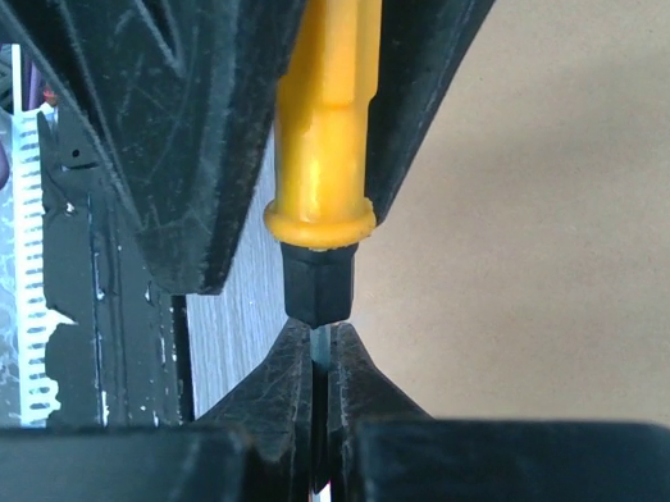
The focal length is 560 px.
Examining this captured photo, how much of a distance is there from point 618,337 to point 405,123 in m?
0.27

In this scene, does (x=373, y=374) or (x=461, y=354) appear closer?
(x=373, y=374)

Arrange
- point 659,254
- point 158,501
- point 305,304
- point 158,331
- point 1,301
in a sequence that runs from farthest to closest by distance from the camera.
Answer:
point 1,301 > point 158,331 > point 659,254 > point 305,304 > point 158,501

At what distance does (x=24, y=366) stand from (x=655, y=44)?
18.74 inches

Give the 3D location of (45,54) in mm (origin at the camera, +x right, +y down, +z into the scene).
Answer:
(-42, -28, 80)

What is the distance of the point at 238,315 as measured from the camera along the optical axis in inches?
14.81

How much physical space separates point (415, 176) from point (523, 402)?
0.15m

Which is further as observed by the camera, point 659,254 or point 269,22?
point 659,254

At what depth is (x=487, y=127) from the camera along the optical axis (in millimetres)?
349

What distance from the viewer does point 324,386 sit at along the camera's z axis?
0.330ft

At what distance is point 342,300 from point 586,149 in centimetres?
28.7

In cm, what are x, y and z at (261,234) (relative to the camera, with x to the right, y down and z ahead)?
(-5.0, -1.1, 38.2)

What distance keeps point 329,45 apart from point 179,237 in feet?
0.12

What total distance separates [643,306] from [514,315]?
71 millimetres

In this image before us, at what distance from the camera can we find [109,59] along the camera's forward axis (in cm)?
8.0

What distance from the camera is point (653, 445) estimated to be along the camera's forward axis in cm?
3.4

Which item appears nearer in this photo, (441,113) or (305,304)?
(305,304)

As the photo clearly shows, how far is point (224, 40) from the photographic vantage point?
67 mm

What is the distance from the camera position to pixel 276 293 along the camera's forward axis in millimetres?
373

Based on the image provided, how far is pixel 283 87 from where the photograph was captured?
0.267 feet

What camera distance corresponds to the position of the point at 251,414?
83mm

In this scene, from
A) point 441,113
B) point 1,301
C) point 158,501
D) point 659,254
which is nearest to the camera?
point 158,501

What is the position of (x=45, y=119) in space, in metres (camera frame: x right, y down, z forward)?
(-0.223, -0.101, 0.426)
